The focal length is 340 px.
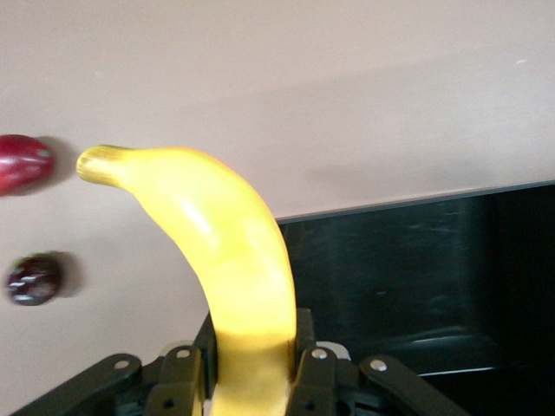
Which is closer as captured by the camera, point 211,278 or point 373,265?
point 211,278

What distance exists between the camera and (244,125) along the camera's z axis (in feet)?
1.305

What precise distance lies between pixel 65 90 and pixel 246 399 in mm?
438

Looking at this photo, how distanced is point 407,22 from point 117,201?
15.82 inches

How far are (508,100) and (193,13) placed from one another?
1.218 feet

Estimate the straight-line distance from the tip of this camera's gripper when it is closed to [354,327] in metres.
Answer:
0.278

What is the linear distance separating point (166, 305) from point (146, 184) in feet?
1.123

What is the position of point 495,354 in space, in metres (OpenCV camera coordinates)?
(0.257, 0.171, 0.397)

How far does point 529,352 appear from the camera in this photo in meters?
0.391

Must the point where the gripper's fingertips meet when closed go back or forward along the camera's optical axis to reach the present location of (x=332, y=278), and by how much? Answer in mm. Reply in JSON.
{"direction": "forward", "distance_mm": 243}

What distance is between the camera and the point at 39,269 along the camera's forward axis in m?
0.397

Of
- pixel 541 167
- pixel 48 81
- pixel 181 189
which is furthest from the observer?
pixel 48 81

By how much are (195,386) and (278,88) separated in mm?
353

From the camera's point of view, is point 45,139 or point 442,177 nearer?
point 442,177

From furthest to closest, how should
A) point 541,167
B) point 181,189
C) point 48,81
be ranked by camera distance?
point 48,81 > point 541,167 > point 181,189

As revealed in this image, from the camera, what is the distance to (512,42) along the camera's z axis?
0.365m

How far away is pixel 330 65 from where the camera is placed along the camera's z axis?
382 millimetres

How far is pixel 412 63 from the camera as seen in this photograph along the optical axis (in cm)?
37.5

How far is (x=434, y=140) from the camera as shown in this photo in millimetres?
382

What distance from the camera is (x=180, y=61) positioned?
1.298ft

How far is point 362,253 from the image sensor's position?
1.313 ft

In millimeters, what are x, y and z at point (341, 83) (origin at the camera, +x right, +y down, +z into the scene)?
(70, -147, 384)

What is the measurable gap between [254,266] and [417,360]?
0.371 meters

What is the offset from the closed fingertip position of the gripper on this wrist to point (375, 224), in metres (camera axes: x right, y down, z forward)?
(0.123, -0.048, 0.231)

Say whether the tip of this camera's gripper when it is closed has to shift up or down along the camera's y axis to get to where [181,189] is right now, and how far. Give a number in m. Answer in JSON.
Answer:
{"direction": "up", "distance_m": 0.071}

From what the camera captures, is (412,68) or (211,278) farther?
(412,68)

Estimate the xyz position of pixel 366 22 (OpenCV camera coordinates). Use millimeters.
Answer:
(97, -212, 374)
